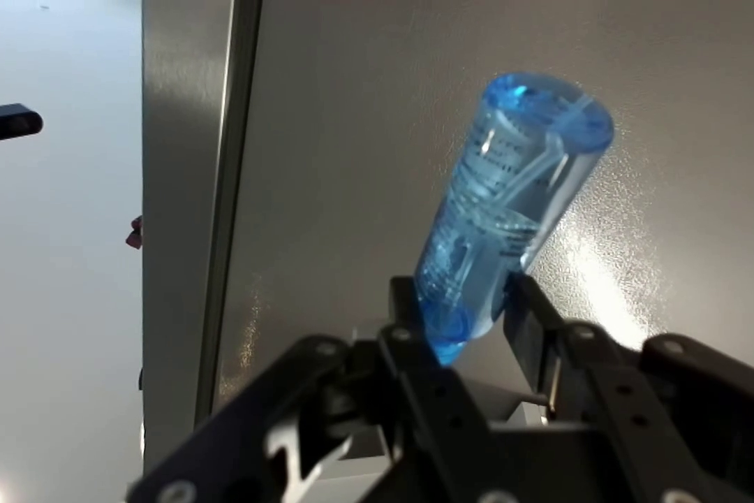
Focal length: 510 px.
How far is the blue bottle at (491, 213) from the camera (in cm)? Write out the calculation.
True size ≈ 3.1 cm
Edges: (448, 185), (542, 246)
Size in pixels = √((542 - 448)² + (246 - 185)²) = 112 px
Depth = focal length × true size / size in pixels = 510 × 3.1 / 112 = 14.1 cm
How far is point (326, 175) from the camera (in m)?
0.442
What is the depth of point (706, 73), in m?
0.379
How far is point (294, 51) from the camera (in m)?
0.386
